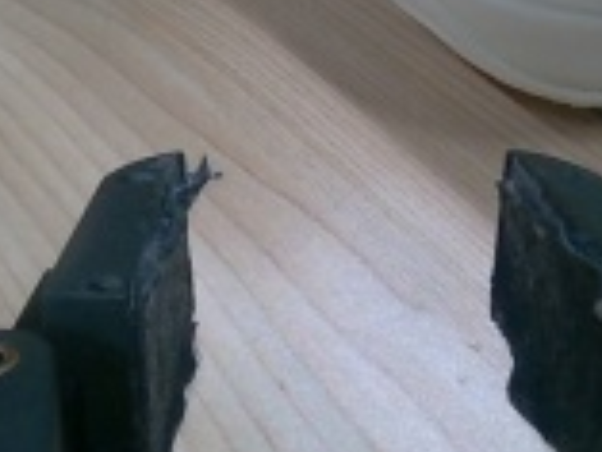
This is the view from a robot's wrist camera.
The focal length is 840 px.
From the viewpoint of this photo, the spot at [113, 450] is 0.08m away.
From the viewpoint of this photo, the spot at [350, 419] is 0.17m away.
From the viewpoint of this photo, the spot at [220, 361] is 0.18m away.
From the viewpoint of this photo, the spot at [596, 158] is 0.20m away.
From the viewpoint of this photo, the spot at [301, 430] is 0.17m away.
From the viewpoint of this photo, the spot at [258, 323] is 0.18m away.
